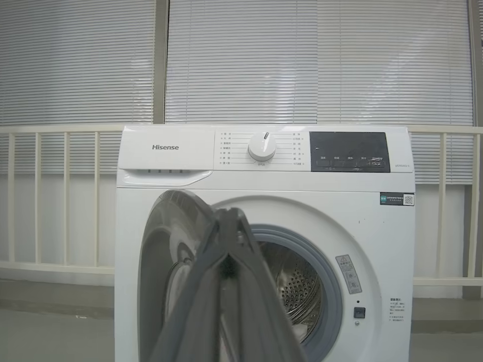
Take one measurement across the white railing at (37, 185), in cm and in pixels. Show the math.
True size ≈ 68.2 cm
Edges: (36, 126), (40, 270)
Size in pixels = √((40 - 36)² + (270 - 126)²) = 144 px
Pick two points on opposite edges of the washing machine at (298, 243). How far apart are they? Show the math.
True size ≈ 57.1 cm
Edges: (115, 243), (413, 243)
Size in pixels = 413 - 115 = 298 px
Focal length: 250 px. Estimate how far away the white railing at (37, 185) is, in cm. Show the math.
Depth = focal length · true size / size in pixels = 250 · 68.2 / 144 = 118.4 cm
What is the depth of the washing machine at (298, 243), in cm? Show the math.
Depth = focal length · true size / size in pixels = 250 · 57.1 / 298 = 47.9 cm
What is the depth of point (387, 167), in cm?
47.0
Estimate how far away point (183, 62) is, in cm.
117.1
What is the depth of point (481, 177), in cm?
119.2
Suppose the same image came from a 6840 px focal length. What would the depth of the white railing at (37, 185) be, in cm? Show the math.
Depth = focal length · true size / size in pixels = 6840 · 68.2 / 144 = 3239.5 cm
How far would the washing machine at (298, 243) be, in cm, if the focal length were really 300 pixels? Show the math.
Depth = focal length · true size / size in pixels = 300 · 57.1 / 298 = 57.5 cm
